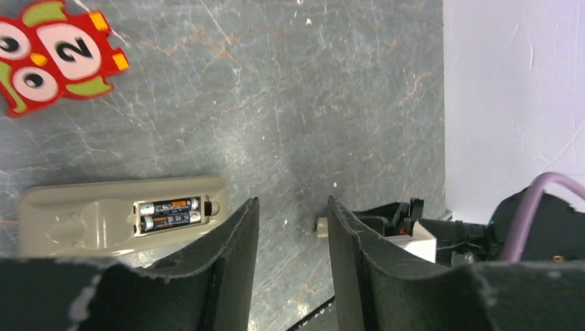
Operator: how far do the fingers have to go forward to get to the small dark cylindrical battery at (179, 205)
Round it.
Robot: 4 centimetres
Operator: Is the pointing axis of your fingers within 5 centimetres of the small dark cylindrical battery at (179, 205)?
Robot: no
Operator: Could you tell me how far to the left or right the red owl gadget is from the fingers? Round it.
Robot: 13 centimetres to the left
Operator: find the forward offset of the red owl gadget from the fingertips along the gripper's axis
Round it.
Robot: 7 centimetres
